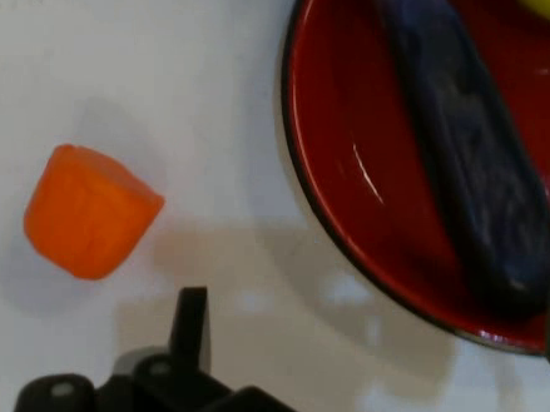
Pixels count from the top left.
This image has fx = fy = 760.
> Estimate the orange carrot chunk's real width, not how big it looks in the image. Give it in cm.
I'd estimate 5.5 cm.
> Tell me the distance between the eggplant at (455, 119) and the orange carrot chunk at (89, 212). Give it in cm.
My estimate is 17.1 cm.
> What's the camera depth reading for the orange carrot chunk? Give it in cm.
Its depth is about 35.1 cm.
